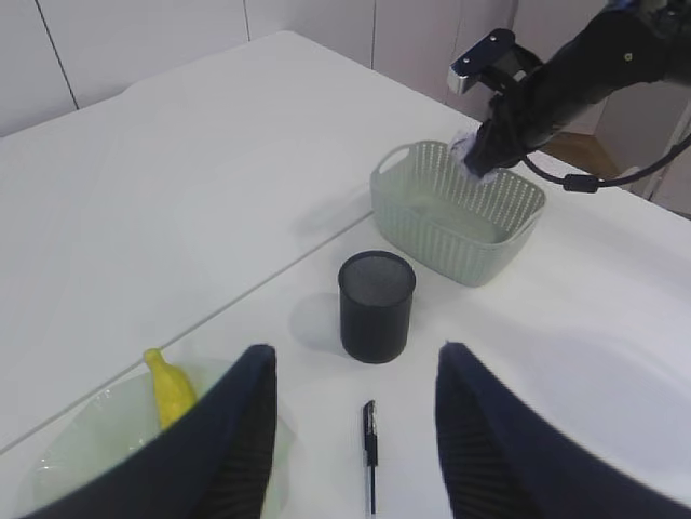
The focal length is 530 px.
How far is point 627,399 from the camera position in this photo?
0.575 m

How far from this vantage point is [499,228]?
74.7 centimetres

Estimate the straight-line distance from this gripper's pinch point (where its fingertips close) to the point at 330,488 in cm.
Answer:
43.7

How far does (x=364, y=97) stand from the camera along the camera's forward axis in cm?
103.0

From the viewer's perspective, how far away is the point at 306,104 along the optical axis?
1009 millimetres

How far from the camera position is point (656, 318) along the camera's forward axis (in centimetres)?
65.3

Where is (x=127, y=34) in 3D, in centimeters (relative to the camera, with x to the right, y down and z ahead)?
(-40.2, -38.1, 98.6)

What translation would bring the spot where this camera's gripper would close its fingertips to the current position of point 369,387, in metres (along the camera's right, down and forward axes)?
(0.023, 0.129, 0.463)

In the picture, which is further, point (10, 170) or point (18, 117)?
point (18, 117)

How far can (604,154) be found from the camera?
202.4 centimetres

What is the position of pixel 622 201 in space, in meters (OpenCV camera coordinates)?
(0.418, -0.060, 0.811)

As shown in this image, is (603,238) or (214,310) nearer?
(214,310)

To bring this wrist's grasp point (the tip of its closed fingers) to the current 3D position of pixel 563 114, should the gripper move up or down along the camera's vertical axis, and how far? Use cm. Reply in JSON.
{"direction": "up", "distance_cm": 15.1}

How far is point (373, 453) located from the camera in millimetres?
524

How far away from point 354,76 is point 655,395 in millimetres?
784

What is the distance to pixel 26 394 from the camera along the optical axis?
1.893 ft

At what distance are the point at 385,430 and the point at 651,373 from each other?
0.308 meters

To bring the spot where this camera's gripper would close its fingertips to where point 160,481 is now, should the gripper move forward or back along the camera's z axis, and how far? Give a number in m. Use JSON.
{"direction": "back", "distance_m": 0.052}

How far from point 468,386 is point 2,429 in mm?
610

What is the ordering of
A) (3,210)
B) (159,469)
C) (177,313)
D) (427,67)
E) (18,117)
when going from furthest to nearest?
(427,67) > (18,117) > (3,210) > (177,313) > (159,469)

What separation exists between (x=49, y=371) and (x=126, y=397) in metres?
0.136

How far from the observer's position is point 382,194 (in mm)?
683

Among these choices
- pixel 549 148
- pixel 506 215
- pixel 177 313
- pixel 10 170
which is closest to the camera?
pixel 177 313

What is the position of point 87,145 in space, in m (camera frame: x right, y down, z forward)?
(-0.438, -0.162, 0.906)

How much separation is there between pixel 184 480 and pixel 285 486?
0.485 m

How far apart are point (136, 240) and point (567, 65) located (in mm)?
580
